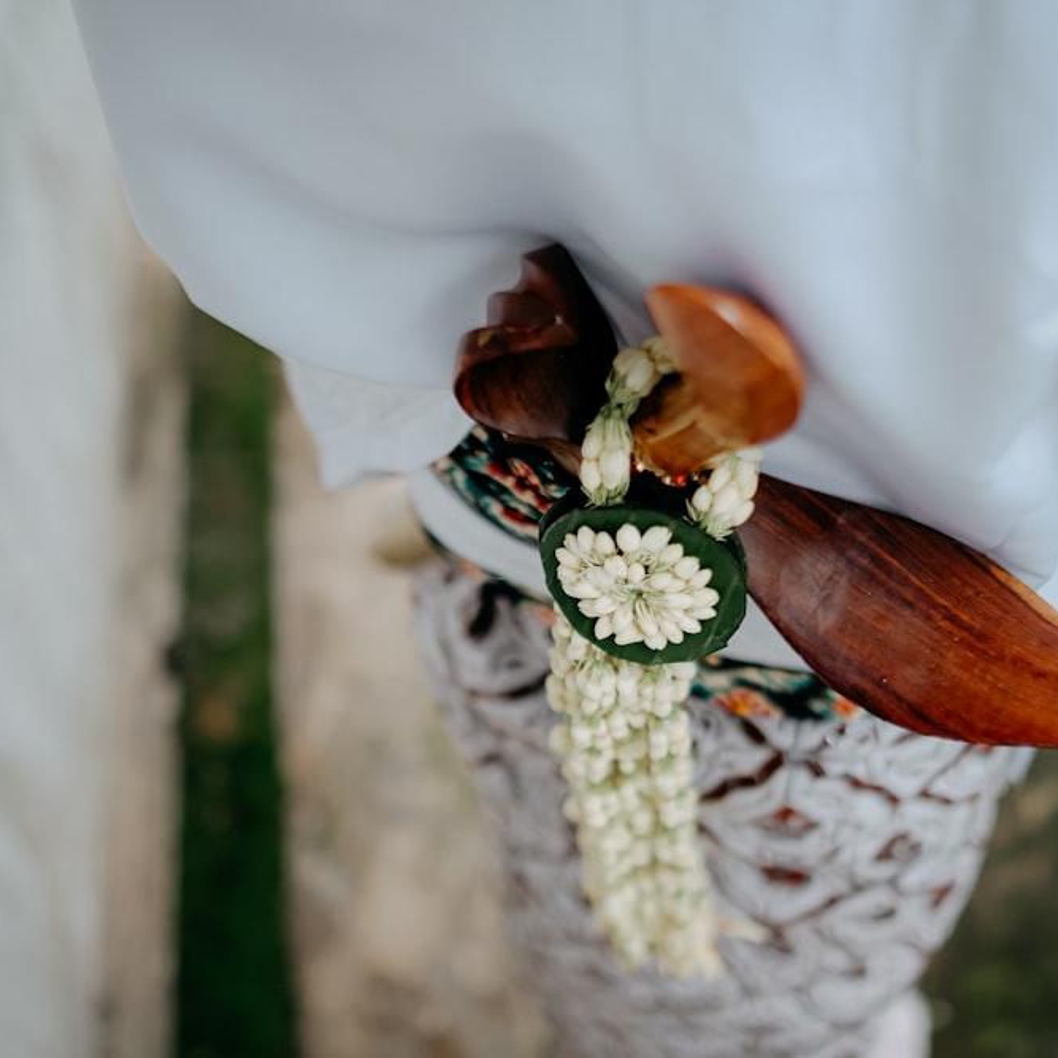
Operator: Would the green leaf disc go between two walls 10 cm apart? Answer yes or no.
Robot: Yes.
Operator: Distance from camera: which is greater, the white jasmine garland seen at (636, 697) or the green leaf disc?
Robot: The white jasmine garland.
Operator: Could you work out the distance between the polished wood ornament seen at (798, 536) and the white jasmine garland seen at (636, 697)?
Robot: 7 cm.
Operator: What's the range from the camera to the polished wood ornament seen at (798, 536)?
Robot: 38 cm.
